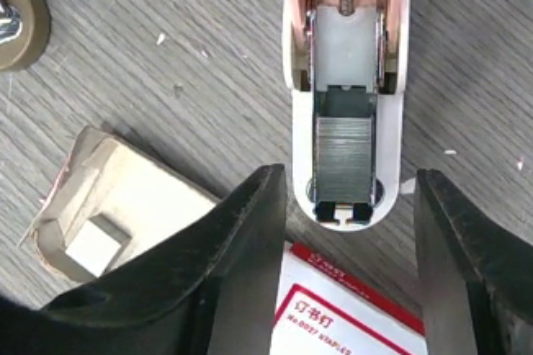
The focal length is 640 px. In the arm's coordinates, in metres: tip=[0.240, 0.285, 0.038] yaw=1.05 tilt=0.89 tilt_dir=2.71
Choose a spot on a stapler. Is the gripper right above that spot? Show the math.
Stapler: pixel (352, 56)
Spot straight below the gripper: (348, 182)
Offset right in the picture: about 0.002 m
Offset up in the picture: about 0.028 m
Picture right, in the arm's axes = (cos(yaw), sin(yaw)) = (cos(1.05), sin(1.05)) = (0.498, 0.867)
Picture up, in the arm's axes = (-sin(yaw), cos(yaw)) = (-0.867, 0.498)
Move = offset right * picture right + offset up * picture up = 0.002 * (0.498, 0.867) + 0.028 * (-0.867, 0.498) = (-0.023, 0.016) m
Target = tip + move = (0.240, 0.285) + (-0.023, 0.016) = (0.217, 0.301) m
Distance to move = sqrt((-0.023)^2 + 0.016^2) = 0.028 m
Lined up (within 0.02 m)? 0.028 >= 0.02, so no
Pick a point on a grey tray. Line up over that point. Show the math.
Grey tray: pixel (113, 216)
Spot straight below the gripper: (348, 182)
Offset right in the picture: about -0.068 m
Offset up in the picture: about -0.014 m
Picture right, in the arm's axes = (cos(yaw), sin(yaw)) = (cos(1.05), sin(1.05)) = (0.498, 0.867)
Picture up, in the arm's axes = (-sin(yaw), cos(yaw)) = (-0.867, 0.498)
Move = offset right * picture right + offset up * picture up = -0.068 * (0.498, 0.867) + (-0.014) * (-0.867, 0.498) = (-0.022, -0.066) m
Target = tip + move = (0.240, 0.285) + (-0.022, -0.066) = (0.218, 0.219) m
Distance to move = sqrt((-0.022)^2 + (-0.066)^2) = 0.070 m
Lined up already (within 0.02 m)? 0.070 >= 0.02, so no
